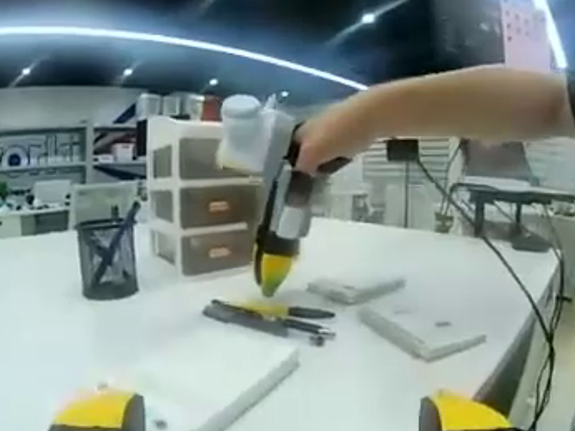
Under 0.3 m from the camera, point column 233, row 398? -> yes
Under 2.9 m from the camera, point column 122, row 95? -> no
Under 7 m from the camera, point column 47, row 82? -> yes
Under 6 m from the camera, point column 407, row 24? -> yes
Under 10 m from the camera, point column 326, row 77? -> yes
Under 6.3 m from the camera, point column 203, row 65? -> yes
depth of point column 125, row 410 -> Roughly 0.09 m.
Find the real distance, not the image one, between point column 233, row 398 and point column 125, row 410. -> They're about 0.12 m apart.
